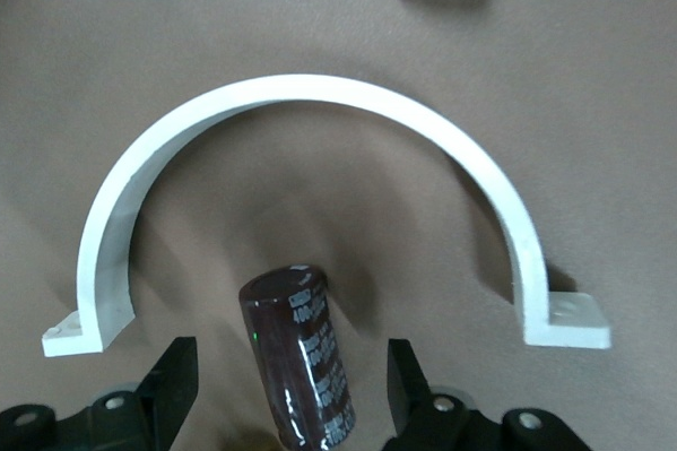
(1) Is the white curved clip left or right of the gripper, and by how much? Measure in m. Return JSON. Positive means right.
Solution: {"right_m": 0.087}
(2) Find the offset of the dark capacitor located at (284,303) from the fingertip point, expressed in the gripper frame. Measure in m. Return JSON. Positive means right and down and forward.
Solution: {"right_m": -0.001, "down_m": -0.031, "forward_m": -0.016}
